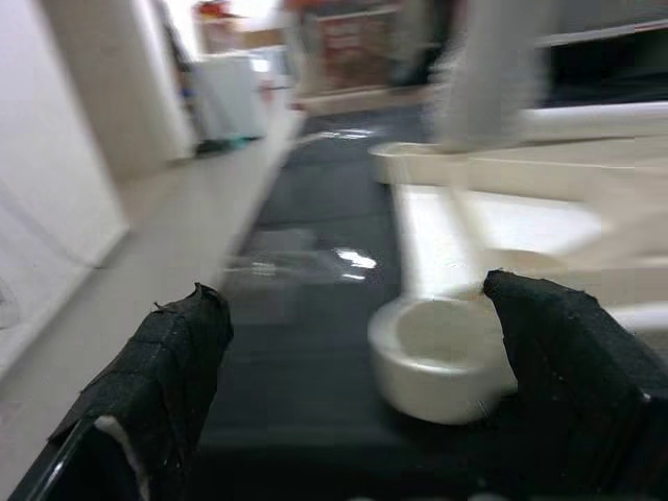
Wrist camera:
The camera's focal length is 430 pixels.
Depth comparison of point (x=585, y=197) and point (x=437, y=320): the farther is point (x=585, y=197).
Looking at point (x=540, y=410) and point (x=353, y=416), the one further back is point (x=353, y=416).
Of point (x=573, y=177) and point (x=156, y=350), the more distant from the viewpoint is point (x=573, y=177).
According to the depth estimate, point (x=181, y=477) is 7 cm from the camera.
